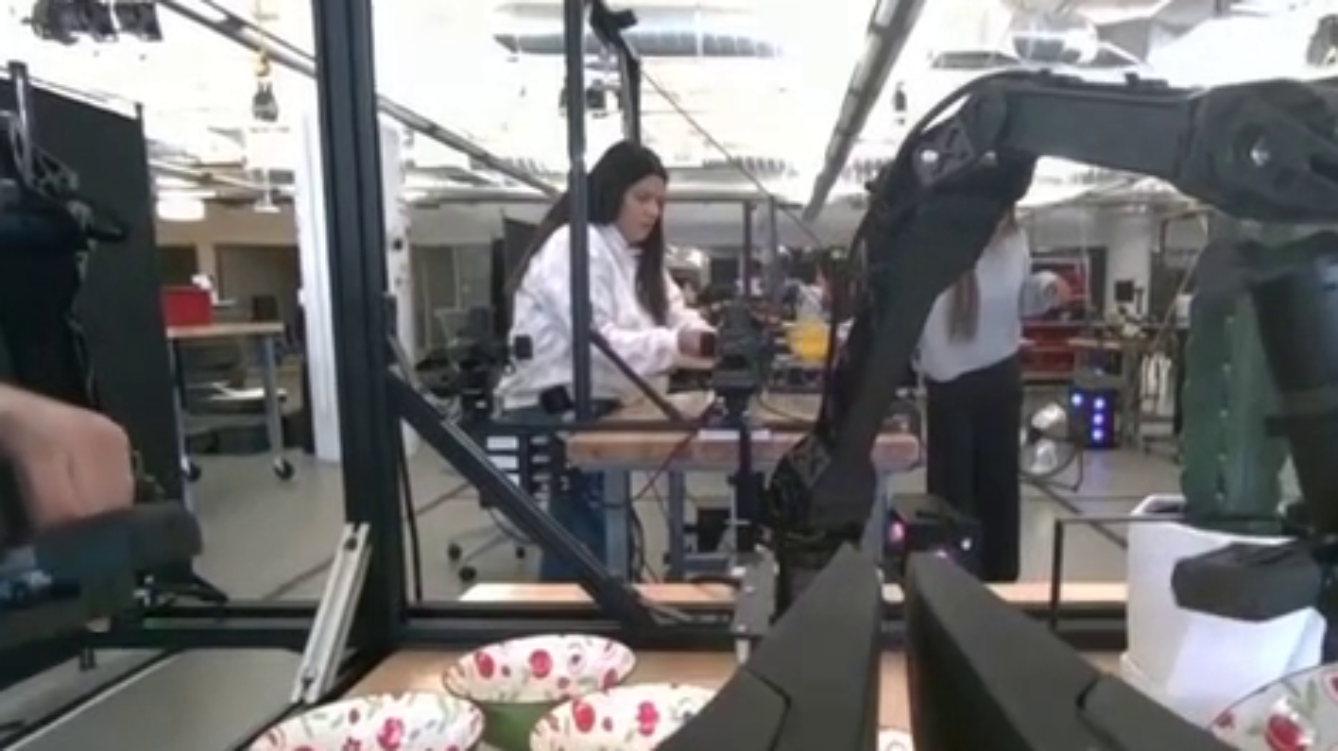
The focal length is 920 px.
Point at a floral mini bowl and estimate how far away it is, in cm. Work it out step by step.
Location: (401, 735)
Opposite edges: (262, 735), (480, 735)
Apparent size = 480 - 262 = 218 px
Real size ≈ 11.9 cm
Depth = focal length · real size / apparent size = 920 · 11.9 / 218 = 50.2 cm
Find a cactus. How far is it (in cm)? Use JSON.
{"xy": [1234, 457], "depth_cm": 57.6}
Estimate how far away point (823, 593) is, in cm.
9.2
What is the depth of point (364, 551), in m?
0.722
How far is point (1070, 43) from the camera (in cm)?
410.6
